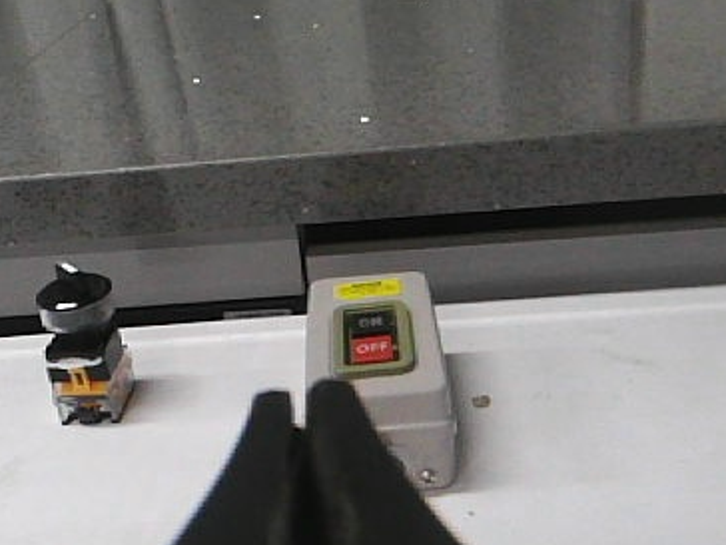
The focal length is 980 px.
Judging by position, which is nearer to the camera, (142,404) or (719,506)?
(719,506)

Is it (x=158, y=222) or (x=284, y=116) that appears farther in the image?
(x=284, y=116)

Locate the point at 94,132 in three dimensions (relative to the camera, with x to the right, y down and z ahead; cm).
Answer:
(-15.7, -8.1, 56.3)

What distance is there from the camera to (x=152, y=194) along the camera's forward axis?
0.503 meters

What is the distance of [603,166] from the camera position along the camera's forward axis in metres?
0.496

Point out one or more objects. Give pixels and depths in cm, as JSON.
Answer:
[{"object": "black-capped switch", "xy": [84, 346], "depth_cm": 44.7}]

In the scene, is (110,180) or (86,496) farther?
(110,180)

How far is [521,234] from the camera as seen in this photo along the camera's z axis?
538mm

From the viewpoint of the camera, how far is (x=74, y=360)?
1.460 ft

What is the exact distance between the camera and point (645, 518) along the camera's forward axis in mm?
388

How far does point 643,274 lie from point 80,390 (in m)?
0.298

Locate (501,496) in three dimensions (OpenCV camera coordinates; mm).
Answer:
(54, 88, 404)

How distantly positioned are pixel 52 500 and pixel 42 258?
16.1cm

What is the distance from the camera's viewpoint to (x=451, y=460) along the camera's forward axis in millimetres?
402

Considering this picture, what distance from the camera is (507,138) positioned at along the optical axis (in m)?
0.492

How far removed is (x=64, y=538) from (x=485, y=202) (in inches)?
10.00

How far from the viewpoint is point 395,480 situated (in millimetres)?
92

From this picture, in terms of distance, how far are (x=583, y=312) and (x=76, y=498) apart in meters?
0.267
